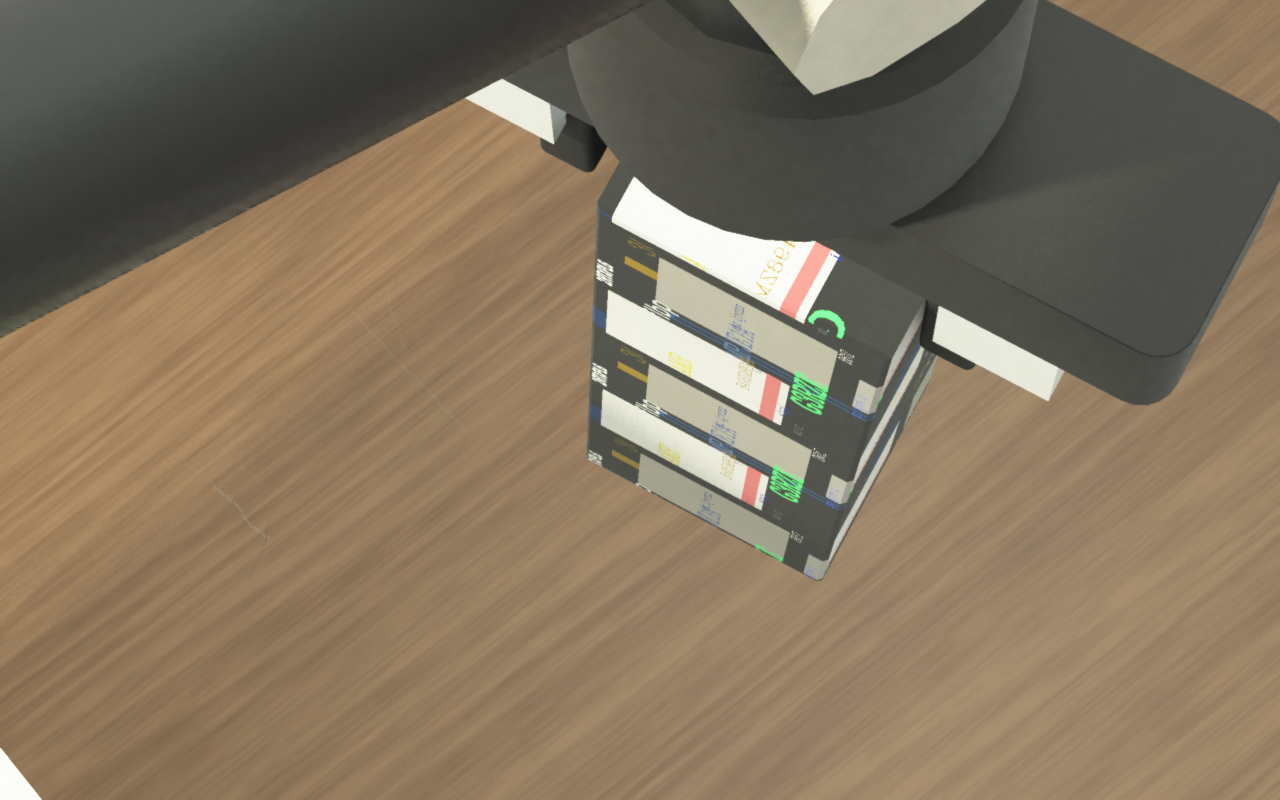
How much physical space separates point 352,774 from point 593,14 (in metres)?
1.52

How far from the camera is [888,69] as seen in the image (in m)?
0.63

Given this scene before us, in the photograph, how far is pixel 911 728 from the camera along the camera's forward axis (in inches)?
79.89

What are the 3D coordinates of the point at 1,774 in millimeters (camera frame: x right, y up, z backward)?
(-80, -47, -682)

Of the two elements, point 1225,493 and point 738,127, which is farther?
point 1225,493

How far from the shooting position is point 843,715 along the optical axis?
6.661 ft

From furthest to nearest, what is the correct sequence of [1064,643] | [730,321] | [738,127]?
[1064,643]
[730,321]
[738,127]

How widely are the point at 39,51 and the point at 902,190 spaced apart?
0.22 metres

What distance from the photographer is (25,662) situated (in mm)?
2035

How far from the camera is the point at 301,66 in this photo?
0.49 meters

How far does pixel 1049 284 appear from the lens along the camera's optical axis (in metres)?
0.69

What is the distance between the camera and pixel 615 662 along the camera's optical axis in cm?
203.5

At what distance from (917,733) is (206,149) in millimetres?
1559

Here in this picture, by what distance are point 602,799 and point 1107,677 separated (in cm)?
19.5

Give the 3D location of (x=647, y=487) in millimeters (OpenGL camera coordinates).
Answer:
(1, -15, -941)

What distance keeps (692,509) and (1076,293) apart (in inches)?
10.09

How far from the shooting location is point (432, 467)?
2.05m

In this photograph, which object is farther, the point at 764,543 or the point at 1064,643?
the point at 1064,643

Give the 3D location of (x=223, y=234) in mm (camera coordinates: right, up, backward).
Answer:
(-160, 63, -2077)

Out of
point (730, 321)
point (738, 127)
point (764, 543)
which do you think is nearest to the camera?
point (738, 127)

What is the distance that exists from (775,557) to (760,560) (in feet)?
3.63

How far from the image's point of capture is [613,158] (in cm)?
208.4

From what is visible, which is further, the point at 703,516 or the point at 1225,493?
the point at 1225,493
